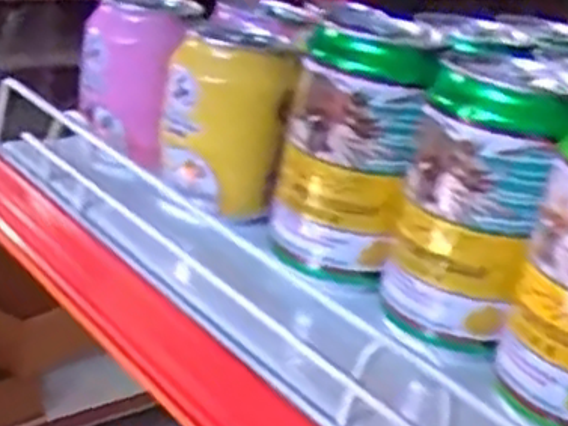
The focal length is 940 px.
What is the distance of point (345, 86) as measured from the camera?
1.265ft

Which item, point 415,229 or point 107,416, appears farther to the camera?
point 107,416

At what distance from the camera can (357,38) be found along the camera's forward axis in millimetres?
396

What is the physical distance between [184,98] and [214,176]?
4.1cm

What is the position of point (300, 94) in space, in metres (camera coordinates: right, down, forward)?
(0.007, -0.052, 0.412)

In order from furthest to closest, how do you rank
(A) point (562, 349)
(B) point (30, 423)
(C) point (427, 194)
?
1. (B) point (30, 423)
2. (C) point (427, 194)
3. (A) point (562, 349)

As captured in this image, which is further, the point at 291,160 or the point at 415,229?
the point at 291,160

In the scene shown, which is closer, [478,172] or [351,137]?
[478,172]

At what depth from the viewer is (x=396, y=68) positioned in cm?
39.4

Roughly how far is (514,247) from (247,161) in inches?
6.12

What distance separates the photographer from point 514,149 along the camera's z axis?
349 millimetres

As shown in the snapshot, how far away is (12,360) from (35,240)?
982mm

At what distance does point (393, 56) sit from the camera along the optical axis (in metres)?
0.394

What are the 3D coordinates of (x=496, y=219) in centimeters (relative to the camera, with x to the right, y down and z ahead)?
(8.0, 0.2, 35.6)

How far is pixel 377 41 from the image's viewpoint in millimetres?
395

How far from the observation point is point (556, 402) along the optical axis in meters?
0.334

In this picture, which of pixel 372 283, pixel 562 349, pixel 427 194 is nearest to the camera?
pixel 562 349

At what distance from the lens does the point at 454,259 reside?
1.220ft

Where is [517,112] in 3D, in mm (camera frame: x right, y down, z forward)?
(87, -37, 349)

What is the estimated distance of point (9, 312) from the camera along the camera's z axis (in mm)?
1383

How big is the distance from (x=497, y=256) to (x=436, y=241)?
1.00 inches

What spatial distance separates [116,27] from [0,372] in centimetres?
103.7
